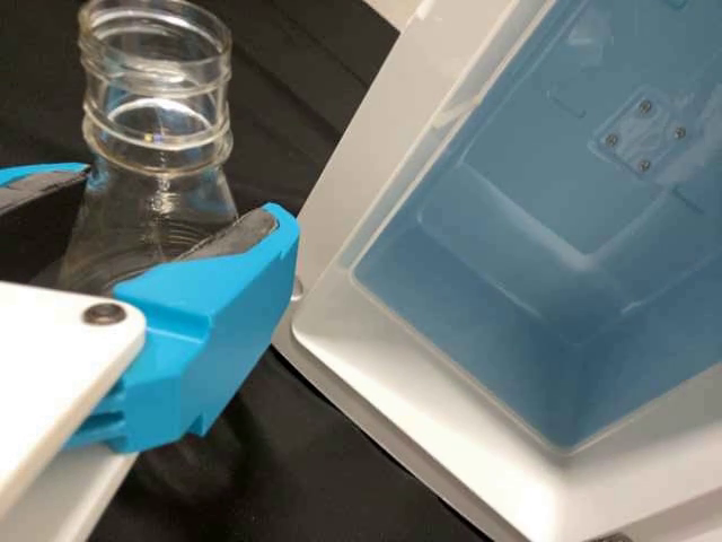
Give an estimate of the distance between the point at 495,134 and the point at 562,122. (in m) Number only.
0.051
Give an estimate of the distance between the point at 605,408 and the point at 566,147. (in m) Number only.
0.202
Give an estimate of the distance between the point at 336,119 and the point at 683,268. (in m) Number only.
0.373
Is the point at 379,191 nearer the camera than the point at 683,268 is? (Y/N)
Y.
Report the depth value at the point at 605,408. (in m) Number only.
0.357
